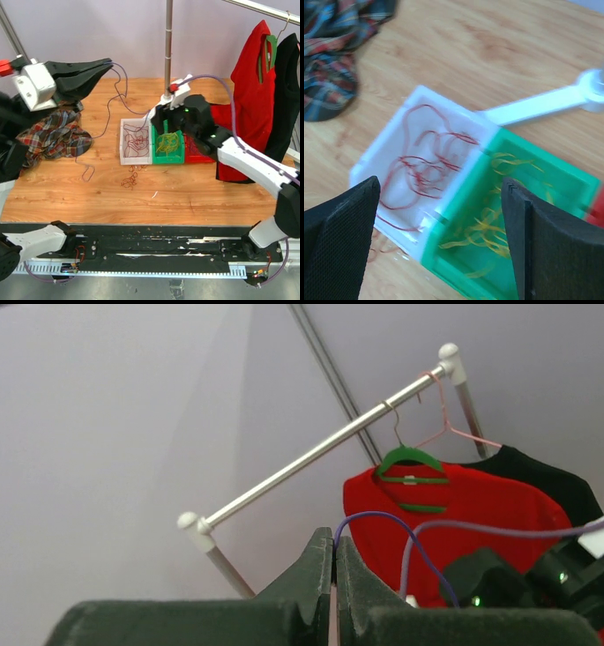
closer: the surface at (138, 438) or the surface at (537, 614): the surface at (537, 614)
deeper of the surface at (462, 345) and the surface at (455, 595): the surface at (462, 345)
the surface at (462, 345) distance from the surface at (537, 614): 842 mm
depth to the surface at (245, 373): 850 mm
